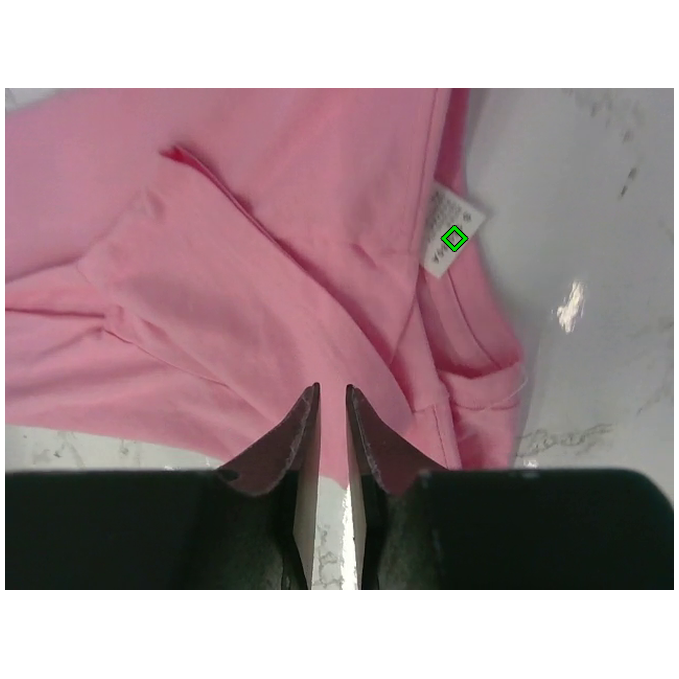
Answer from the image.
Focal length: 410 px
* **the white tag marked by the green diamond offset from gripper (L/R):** 2.0in right
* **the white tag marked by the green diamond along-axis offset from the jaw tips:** 2.4in
